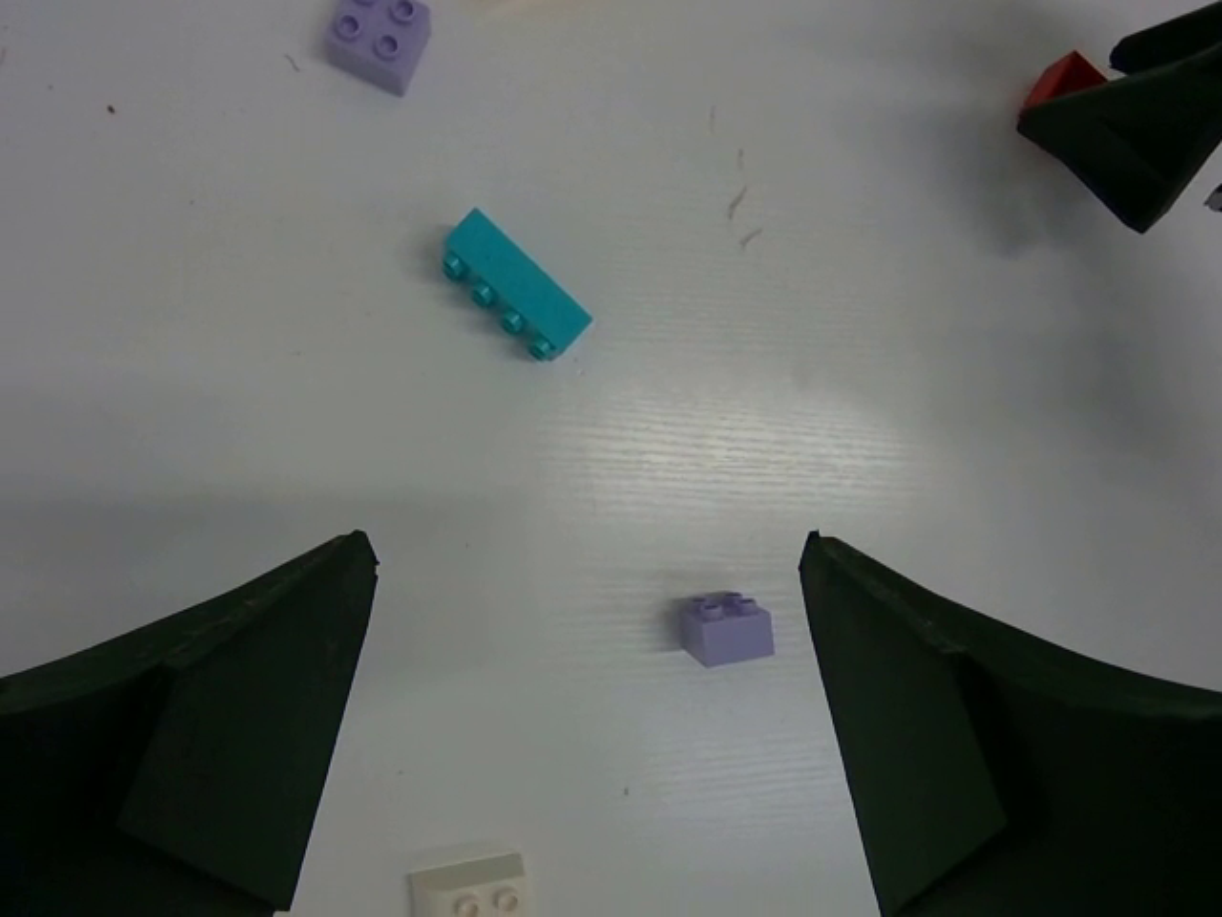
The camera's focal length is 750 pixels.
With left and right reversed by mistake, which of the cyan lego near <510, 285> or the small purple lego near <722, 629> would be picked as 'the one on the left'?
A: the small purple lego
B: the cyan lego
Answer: A
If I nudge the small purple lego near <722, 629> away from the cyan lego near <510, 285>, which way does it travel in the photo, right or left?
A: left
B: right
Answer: B
